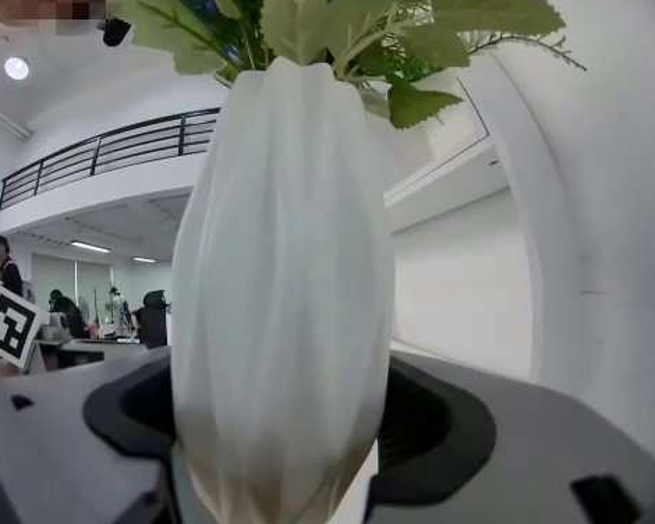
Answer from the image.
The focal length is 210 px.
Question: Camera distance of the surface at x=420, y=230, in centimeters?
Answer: 69.9 cm.

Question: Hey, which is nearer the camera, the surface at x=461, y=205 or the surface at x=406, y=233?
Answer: The surface at x=461, y=205.

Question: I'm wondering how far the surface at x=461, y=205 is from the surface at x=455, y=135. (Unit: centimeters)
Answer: 18.2 cm.

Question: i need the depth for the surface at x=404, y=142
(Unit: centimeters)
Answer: 65.3 cm.

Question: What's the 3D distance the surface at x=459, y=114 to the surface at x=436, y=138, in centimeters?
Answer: 9.8 cm.

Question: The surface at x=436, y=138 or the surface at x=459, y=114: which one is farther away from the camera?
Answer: The surface at x=436, y=138.

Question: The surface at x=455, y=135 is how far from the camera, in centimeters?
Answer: 47.7 cm.

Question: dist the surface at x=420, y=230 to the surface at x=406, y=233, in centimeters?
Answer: 7.4 cm.

